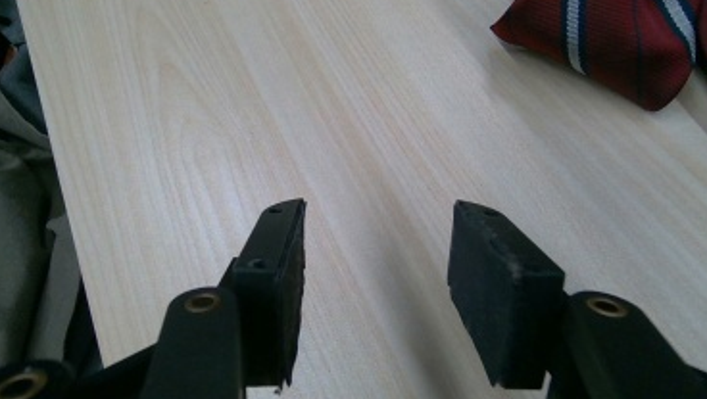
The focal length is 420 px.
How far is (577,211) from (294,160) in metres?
0.11

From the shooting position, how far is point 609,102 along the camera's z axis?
15.7 centimetres

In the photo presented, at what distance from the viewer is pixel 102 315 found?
17.0 cm

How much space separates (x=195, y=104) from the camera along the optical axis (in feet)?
0.63

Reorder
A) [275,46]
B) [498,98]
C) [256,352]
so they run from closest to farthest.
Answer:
[256,352] → [498,98] → [275,46]

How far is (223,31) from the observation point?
20.2 cm

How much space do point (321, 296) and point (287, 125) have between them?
0.244 ft

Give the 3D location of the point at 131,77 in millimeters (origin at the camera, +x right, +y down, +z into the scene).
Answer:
(-112, -61, 205)

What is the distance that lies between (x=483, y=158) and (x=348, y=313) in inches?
3.02

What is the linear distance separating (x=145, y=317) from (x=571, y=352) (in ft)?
0.52

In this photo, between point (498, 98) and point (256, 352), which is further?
point (498, 98)

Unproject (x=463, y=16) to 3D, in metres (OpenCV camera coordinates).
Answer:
(0.047, -0.078, 0.179)

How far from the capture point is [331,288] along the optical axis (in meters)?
0.16

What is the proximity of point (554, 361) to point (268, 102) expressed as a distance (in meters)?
0.15

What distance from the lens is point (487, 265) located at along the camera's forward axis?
0.268ft

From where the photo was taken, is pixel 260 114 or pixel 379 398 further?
pixel 260 114

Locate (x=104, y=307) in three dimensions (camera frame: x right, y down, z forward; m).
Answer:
(-0.105, 0.046, 0.170)

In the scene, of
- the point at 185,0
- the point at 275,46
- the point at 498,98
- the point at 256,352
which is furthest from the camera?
the point at 185,0

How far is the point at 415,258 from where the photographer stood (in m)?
0.15

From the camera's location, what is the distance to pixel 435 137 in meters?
0.17

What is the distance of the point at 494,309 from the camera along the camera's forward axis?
0.08m

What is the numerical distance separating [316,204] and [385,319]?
5.2cm
